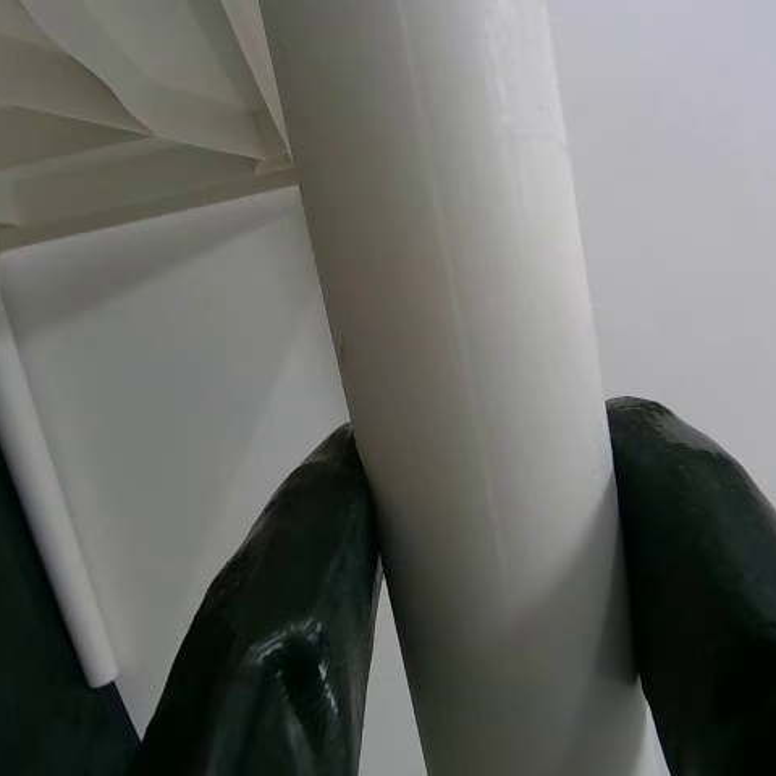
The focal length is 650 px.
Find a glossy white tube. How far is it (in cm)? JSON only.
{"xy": [424, 120], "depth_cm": 6.7}
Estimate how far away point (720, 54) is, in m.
0.43
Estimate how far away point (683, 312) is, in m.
0.44
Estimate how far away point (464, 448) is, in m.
0.07
